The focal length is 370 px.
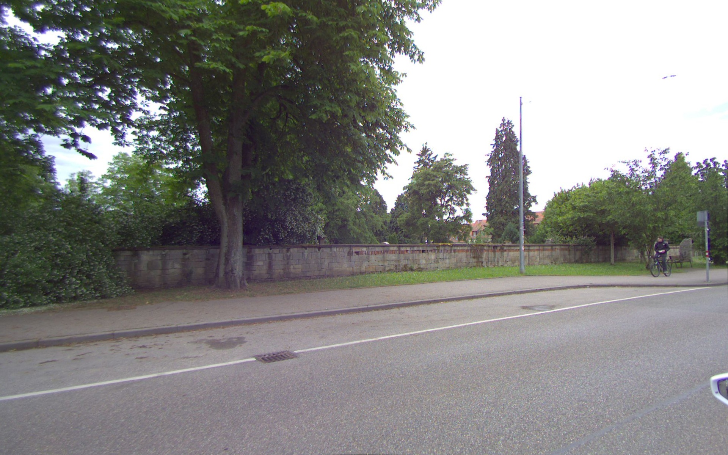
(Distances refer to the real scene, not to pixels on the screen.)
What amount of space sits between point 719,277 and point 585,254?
36.6ft

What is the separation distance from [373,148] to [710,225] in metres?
26.9

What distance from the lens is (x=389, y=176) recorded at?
1532 centimetres

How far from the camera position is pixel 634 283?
14445mm

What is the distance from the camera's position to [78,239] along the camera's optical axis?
10.4 metres

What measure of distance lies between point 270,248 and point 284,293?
394cm

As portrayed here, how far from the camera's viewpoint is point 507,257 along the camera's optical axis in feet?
73.8

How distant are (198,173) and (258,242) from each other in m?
3.84

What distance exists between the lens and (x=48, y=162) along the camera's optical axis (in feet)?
45.4

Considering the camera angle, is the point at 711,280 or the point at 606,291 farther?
the point at 711,280

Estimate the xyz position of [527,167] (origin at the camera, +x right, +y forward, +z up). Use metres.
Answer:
(23.99, 55.53, 8.93)

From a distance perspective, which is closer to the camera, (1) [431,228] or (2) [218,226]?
(2) [218,226]

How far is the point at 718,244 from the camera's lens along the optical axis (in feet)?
85.8

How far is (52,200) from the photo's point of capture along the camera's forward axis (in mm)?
10029

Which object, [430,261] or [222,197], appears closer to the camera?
[222,197]

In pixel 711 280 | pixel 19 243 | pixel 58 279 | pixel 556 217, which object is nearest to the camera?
pixel 19 243

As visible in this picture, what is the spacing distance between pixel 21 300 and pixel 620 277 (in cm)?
2000

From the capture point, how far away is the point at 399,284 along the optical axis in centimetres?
1296

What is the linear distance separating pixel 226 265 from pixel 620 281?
1478cm

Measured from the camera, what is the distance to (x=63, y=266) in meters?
9.42

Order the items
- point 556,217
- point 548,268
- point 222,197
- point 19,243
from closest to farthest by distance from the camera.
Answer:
1. point 19,243
2. point 222,197
3. point 548,268
4. point 556,217

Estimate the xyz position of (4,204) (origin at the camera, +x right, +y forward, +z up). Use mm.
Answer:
(-9744, 10036, 655)

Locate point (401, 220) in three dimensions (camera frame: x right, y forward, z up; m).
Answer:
(5.45, 59.11, 1.47)
